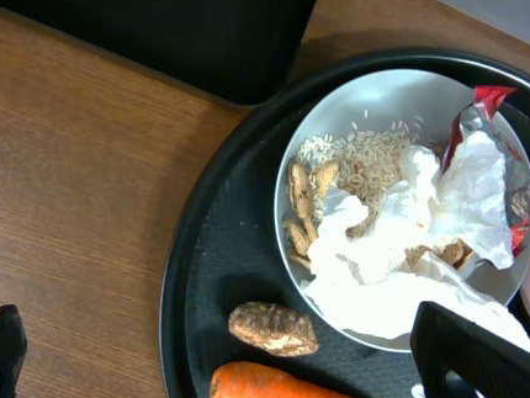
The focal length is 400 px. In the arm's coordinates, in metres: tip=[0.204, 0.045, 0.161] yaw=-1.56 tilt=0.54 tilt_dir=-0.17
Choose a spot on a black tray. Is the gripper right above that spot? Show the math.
Black tray: pixel (224, 268)
Going straight down, the gripper lands at: (191, 257)
Offset right in the picture: about 0.022 m
Offset up in the picture: about -0.007 m
Picture right, in the arm's axes = (cos(yaw), sin(yaw)) = (cos(-1.56), sin(-1.56)) = (0.011, -1.000)
Picture up, in the arm's axes = (-sin(yaw), cos(yaw)) = (1.000, 0.011)
Move = offset right * picture right + offset up * picture up = 0.022 * (0.011, -1.000) + (-0.007) * (1.000, 0.011) = (-0.007, -0.022) m
New position = tip + move = (0.204, 0.045) + (-0.007, -0.022) = (0.197, 0.023) m
Length of the move = sqrt((-0.007)^2 + (-0.022)^2) = 0.023 m
Lined up (within 0.02 m)? 0.023 >= 0.02, so no
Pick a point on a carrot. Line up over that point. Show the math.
Carrot: pixel (249, 385)
Going straight down, the gripper lands at: (191, 257)
Offset right in the picture: about 0.036 m
Offset up in the picture: about -0.077 m
Picture right, in the arm's axes = (cos(yaw), sin(yaw)) = (cos(-1.56), sin(-1.56)) = (0.011, -1.000)
Picture up, in the arm's axes = (-sin(yaw), cos(yaw)) = (1.000, 0.011)
Move = offset right * picture right + offset up * picture up = 0.036 * (0.011, -1.000) + (-0.077) * (1.000, 0.011) = (-0.077, -0.037) m
New position = tip + move = (0.204, 0.045) + (-0.077, -0.037) = (0.127, 0.008) m
Length of the move = sqrt((-0.077)^2 + (-0.037)^2) = 0.085 m
Already lined up (within 0.02 m)? 0.085 >= 0.02, so no
